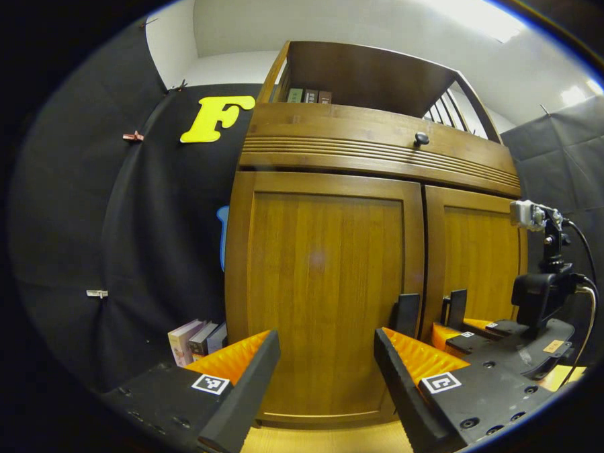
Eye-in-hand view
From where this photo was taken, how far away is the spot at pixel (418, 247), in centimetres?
27.6 centimetres

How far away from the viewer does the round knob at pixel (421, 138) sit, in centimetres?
28.8 centimetres

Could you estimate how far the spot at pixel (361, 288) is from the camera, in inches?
10.8 inches

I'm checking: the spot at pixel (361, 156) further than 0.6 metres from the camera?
no

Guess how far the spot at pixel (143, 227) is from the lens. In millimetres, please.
678 millimetres

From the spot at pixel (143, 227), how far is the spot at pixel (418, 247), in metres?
0.891 metres

